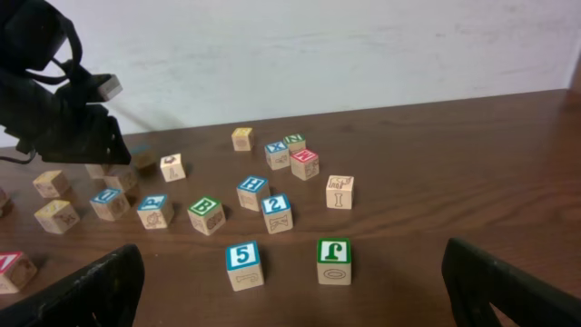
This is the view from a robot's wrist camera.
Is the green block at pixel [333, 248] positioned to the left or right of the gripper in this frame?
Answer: Aligning the TCP with the green block at pixel [333, 248] requires a shift to the right.
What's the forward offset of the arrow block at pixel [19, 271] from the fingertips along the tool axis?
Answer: Moving straight along its axis, the tool tip reaches the level of the arrow block at pixel [19, 271] after 15.7 cm.
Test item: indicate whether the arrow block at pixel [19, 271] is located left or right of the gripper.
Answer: The arrow block at pixel [19, 271] lies to the gripper's left.
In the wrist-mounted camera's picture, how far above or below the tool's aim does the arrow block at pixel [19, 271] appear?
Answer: To bring the jaws onto the arrow block at pixel [19, 271] vertically in the wrist view, the gripper should travel 16.0 cm down.
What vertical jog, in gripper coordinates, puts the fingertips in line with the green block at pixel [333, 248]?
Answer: The gripper's vertical error to the green block at pixel [333, 248], expressed in its own frame, is 11.4 cm down.
